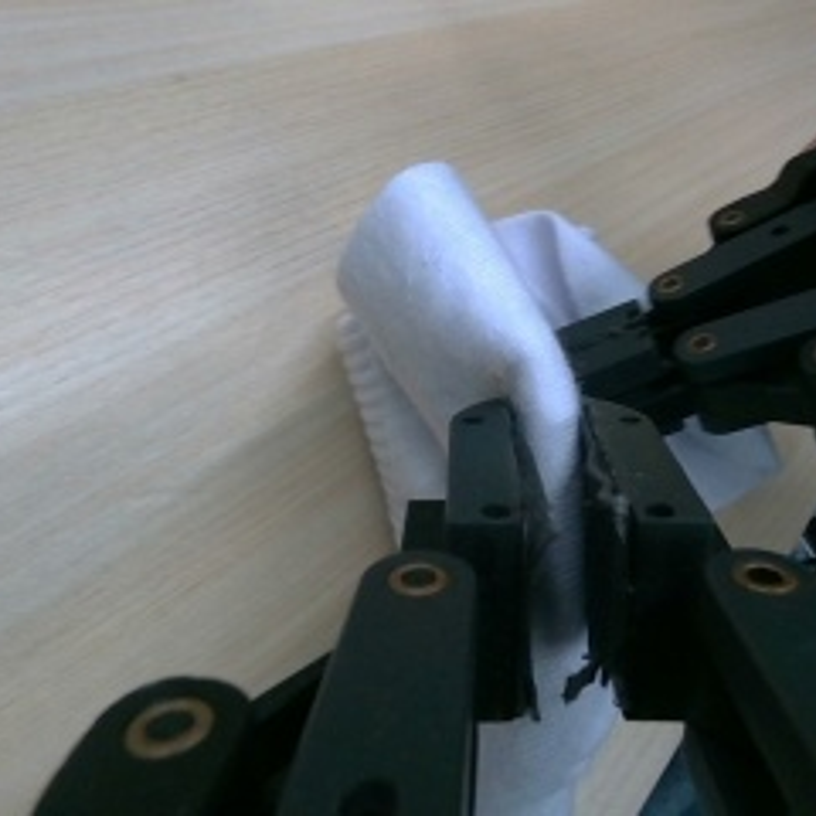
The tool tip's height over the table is 5 cm.
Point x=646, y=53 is 0 cm above the table.
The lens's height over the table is 14 cm.
